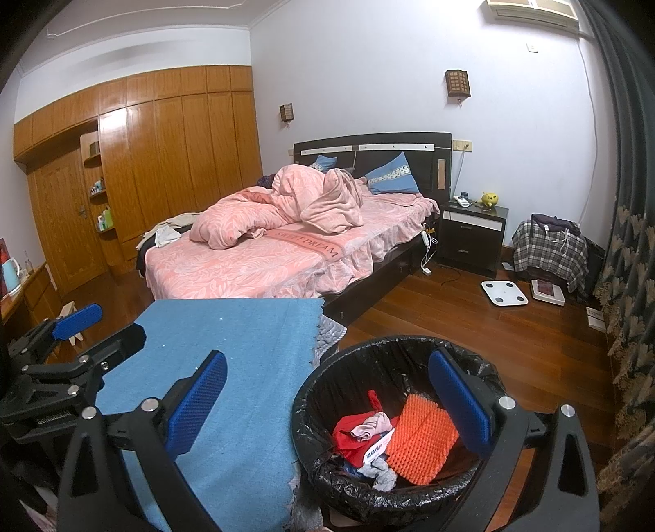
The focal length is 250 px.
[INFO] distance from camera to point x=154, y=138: 2.21 m
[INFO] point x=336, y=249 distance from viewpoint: 1.15 m
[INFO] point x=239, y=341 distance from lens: 0.54 m
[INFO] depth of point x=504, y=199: 1.56 m
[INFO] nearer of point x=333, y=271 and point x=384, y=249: point x=333, y=271
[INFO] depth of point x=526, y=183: 1.37 m
